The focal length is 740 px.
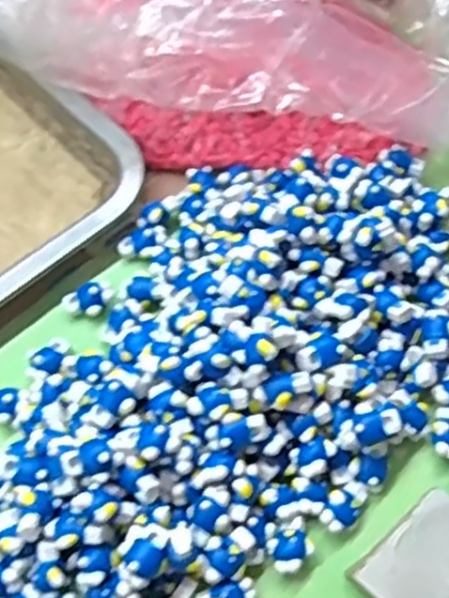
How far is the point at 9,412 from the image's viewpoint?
0.307 m

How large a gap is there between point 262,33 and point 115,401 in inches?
6.82

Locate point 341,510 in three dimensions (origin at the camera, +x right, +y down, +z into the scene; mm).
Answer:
(45, 82, 278)

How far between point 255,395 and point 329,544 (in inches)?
2.60

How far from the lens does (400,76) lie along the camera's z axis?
34.6 centimetres

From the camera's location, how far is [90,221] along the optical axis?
355mm

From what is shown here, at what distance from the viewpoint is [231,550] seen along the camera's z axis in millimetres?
263

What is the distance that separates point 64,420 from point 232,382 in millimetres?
72

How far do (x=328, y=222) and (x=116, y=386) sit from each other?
0.366 feet

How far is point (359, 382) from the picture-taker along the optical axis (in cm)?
28.6

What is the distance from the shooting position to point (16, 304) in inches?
13.69

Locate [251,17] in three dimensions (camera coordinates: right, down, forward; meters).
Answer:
(0.012, -0.120, 0.328)

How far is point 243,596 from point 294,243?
143mm

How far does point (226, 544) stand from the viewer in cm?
26.5

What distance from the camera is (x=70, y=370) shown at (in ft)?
1.038

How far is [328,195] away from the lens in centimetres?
33.4

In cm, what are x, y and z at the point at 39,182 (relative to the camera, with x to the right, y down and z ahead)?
(-9.2, -5.7, 38.0)
